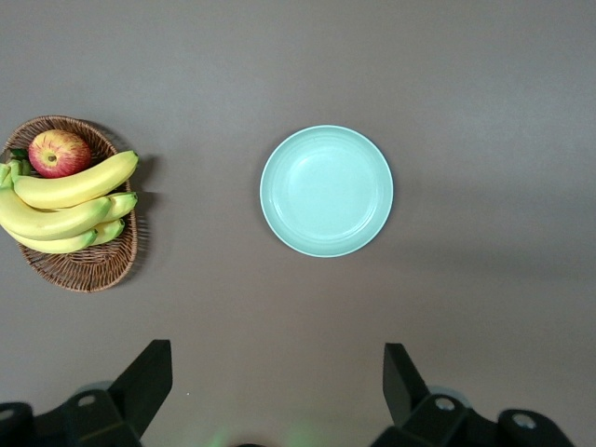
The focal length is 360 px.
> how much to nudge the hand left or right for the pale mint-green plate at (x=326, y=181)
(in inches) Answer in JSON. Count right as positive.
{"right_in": 1.9}
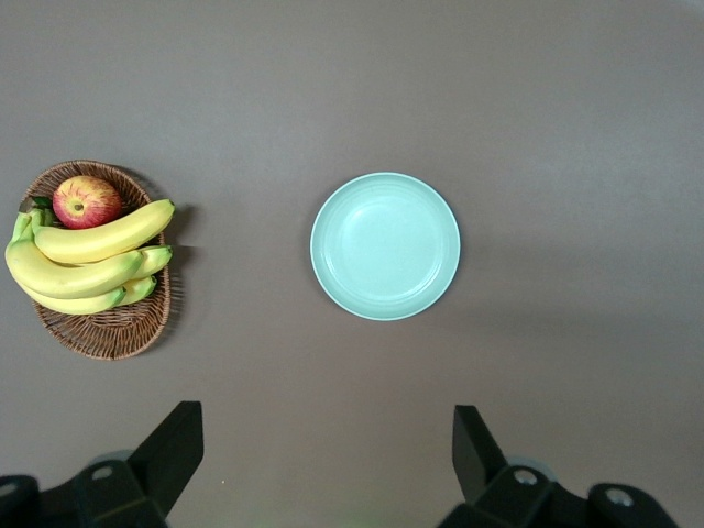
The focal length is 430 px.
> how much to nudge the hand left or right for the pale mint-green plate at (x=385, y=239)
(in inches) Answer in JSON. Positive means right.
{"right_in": 2.0}
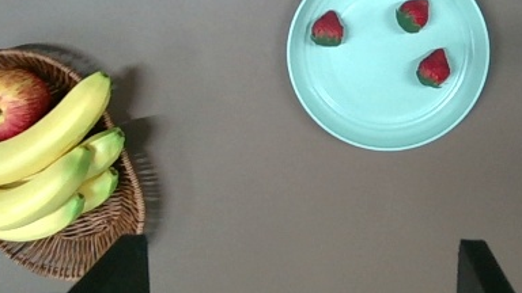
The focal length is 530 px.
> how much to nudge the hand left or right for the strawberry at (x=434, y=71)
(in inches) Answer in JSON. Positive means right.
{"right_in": 4.1}
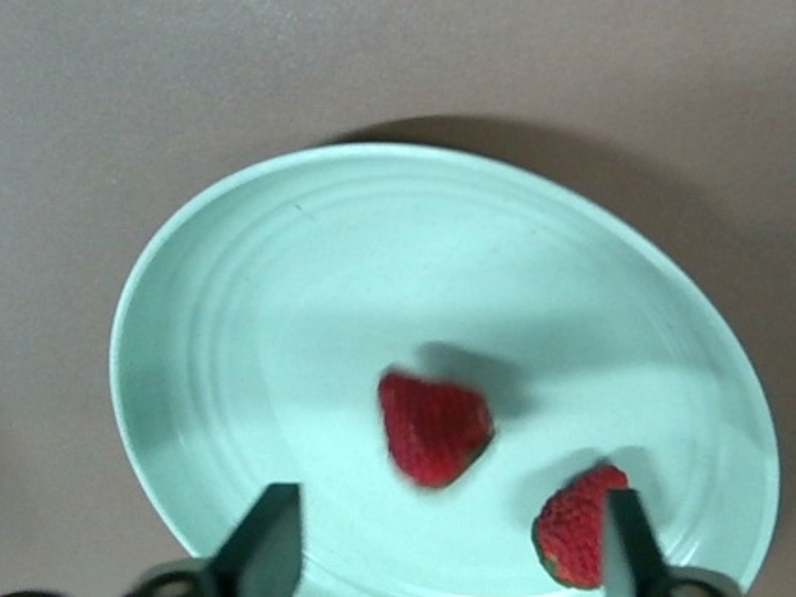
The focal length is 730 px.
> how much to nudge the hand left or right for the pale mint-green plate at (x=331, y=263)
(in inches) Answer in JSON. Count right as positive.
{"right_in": -1.5}
